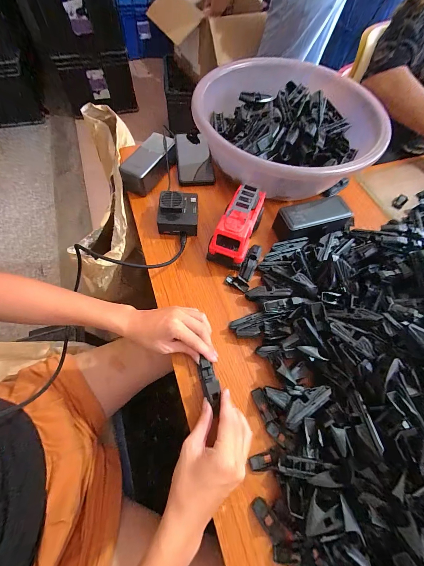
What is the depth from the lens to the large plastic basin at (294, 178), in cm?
49.4
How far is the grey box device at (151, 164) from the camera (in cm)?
47.9
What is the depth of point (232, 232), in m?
0.380
